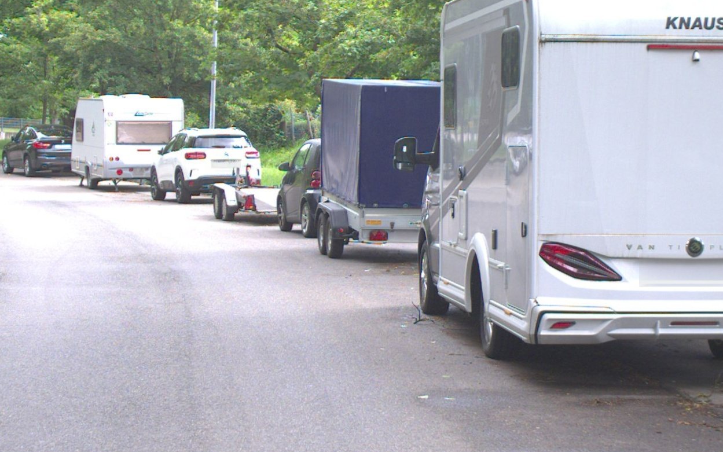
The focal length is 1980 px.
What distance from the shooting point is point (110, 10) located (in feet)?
200

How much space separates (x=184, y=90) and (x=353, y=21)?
21849 millimetres

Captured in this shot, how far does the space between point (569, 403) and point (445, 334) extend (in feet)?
14.0

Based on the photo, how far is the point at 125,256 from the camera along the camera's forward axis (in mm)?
26369

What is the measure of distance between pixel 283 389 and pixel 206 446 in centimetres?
237

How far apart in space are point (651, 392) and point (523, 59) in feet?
8.31

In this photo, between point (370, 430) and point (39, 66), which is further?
point (39, 66)

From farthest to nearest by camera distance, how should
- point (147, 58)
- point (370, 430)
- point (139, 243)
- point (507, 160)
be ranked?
point (147, 58) > point (139, 243) > point (507, 160) > point (370, 430)

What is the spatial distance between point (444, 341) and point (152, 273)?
771 cm

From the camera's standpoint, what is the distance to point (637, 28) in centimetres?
1279

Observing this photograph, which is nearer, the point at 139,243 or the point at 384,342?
the point at 384,342

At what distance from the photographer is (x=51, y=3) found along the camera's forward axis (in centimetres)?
6585

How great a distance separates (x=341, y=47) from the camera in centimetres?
4182

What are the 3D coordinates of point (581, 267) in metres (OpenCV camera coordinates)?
(1.42, 0.27, 12.87)

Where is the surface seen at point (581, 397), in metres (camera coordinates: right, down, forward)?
(1.41, 1.09, 12.74)

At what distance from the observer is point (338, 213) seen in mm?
26862

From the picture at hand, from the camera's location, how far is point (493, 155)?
15110 millimetres

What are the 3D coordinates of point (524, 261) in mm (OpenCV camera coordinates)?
(1125, 244, 13688)

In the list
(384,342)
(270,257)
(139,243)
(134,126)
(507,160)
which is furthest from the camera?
(134,126)

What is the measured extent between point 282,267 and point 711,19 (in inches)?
467

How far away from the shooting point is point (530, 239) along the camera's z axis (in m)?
13.3

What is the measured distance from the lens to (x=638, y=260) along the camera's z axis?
12.8m
